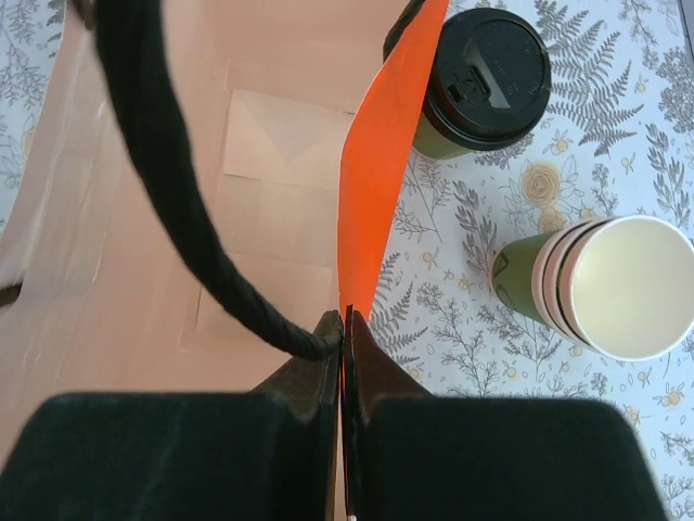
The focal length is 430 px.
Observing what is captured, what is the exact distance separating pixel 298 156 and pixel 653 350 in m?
0.294

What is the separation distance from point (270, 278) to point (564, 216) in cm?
27.9

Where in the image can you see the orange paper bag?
(374, 163)

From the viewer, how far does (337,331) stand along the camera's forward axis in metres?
0.121

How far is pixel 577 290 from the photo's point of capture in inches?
9.81

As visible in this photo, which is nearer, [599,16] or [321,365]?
[321,365]

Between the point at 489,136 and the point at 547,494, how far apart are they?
0.273 metres

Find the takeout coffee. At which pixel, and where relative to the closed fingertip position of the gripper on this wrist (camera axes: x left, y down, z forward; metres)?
[483, 76], offset (-0.087, -0.137, 0.116)

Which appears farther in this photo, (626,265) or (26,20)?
(26,20)

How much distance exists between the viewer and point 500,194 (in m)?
0.392

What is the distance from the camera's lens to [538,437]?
1.27 inches

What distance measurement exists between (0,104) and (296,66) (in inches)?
9.48

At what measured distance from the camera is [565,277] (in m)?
0.257

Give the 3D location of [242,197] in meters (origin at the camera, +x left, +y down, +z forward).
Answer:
(0.090, -0.058, 0.365)

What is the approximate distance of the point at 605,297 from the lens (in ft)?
0.831

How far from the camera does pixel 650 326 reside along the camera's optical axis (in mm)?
260

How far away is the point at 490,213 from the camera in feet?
1.282

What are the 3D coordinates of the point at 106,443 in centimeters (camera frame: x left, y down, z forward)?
(1.8, 1.4, 3.2)

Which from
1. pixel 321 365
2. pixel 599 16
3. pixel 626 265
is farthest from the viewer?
pixel 599 16
